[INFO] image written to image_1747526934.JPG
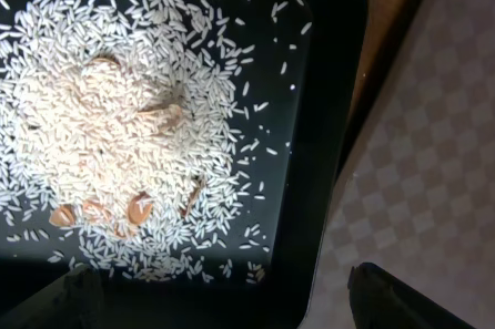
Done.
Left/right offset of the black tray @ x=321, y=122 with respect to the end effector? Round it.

Looks like 5 centimetres right.

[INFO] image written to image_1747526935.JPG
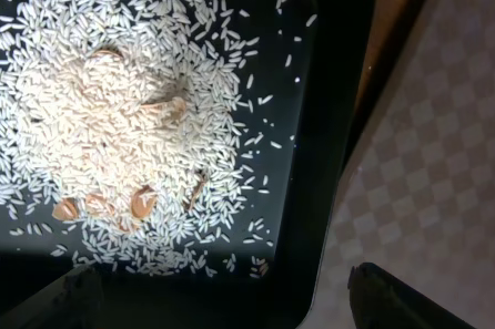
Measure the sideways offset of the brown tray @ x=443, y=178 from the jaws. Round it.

I'd say 13 centimetres right.

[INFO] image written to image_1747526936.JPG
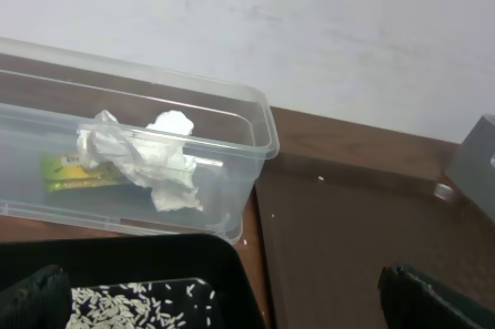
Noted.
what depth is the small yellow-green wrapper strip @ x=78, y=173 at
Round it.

Its depth is about 29 centimetres.

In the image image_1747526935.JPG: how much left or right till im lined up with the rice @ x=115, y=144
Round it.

Maybe 5 centimetres left.

